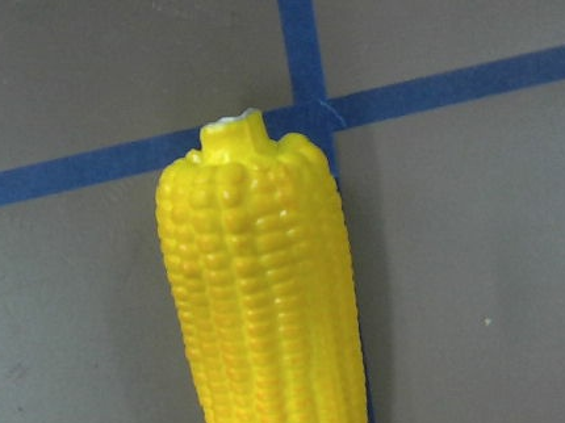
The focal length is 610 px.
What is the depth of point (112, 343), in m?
0.203
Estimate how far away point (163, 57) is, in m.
0.176
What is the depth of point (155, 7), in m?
0.172
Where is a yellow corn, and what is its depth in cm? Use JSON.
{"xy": [251, 231], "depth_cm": 14.8}
